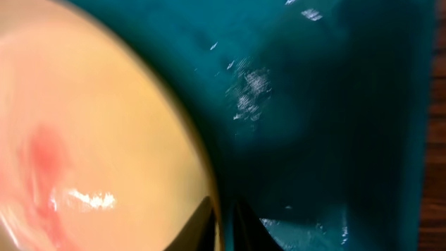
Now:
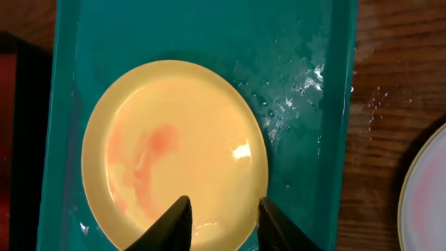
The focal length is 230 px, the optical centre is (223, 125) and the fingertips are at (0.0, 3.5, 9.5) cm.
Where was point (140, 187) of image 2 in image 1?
[52, 231]
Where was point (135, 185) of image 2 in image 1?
[45, 228]
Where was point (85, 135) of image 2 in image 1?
out of view
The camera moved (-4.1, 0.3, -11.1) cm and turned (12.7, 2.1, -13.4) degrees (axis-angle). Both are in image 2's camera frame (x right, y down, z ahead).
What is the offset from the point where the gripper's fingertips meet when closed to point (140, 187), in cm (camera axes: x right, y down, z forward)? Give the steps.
Match in image 1: (52, 231)
Lens distortion: small
Corrected for the turn = (52, 231) rotated by (-12.7, -2.1, 13.4) degrees = (-13, 252)
Shift in x = -13 - 140 = -153 px
Pixels from centre = -13 - 223 = -236 px
Depth = (focal length · move right - pixels from centre · move ahead) / shift = (230 · (-4.1) - (-236) · (-11.1)) / (-153) = (-943 - 2619.6) / (-153) = -3562.6 / (-153) = 23.3 cm
Right of the camera ≈ -8.5 cm
Down from the camera ≈ 6.4 cm
From the fingertips = (right, down, depth) - fingertips = (-8.5, 6.4, 23.3) - (0.0, 3.5, 9.5) = (-8.5, 2.9, 13.8) cm
If I closed now, would that point be between the fingertips? no
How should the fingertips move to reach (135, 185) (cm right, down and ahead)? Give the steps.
Match in image 1: (45, 228)
Lens distortion: small
Corrected for the turn = (45, 228) rotated by (-12.7, -2.1, 13.4) degrees = (-20, 246)
Shift in x = -20 - 135 = -155 px
Pixels from centre = -20 - 223 = -243 px
Depth = (focal length · move right - pixels from centre · move ahead) / shift = (230 · (-4.1) - (-243) · (-11.1)) / (-155) = (-943 - 2697.3) / (-155) = -3640.3 / (-155) = 23.5 cm
Right of the camera = (x - centre x) · depth / focal length = (135 - 223) · 23.5 / 230 = -9.0 cm
Down from the camera = (y - centre y) · depth / focal length = (185 - 125) · 23.5 / 230 = 6.1 cm
From the fingertips = (right, down, depth) - fingertips = (-9.0, 6.1, 23.5) - (0.0, 3.5, 9.5) = (-9.0, 2.6, 14.0) cm
If I closed now, would that point be between the fingertips? no
